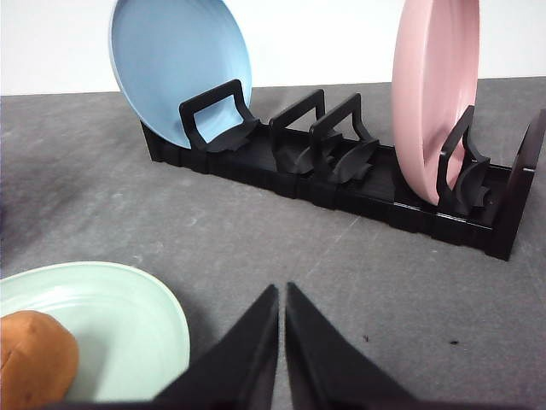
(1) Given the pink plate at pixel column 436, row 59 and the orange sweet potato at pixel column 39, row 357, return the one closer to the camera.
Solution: the orange sweet potato
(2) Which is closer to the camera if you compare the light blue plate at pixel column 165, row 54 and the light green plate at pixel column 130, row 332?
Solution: the light green plate
